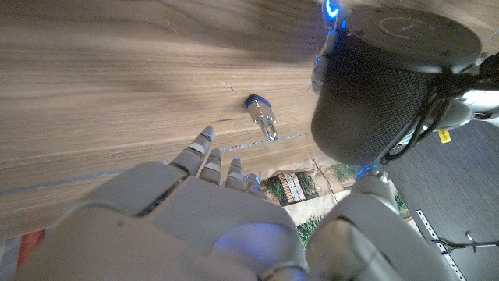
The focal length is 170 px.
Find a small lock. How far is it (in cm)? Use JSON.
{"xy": [259, 106], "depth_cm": 28.5}
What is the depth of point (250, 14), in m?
0.182
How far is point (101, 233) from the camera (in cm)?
4.9
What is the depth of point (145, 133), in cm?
27.7
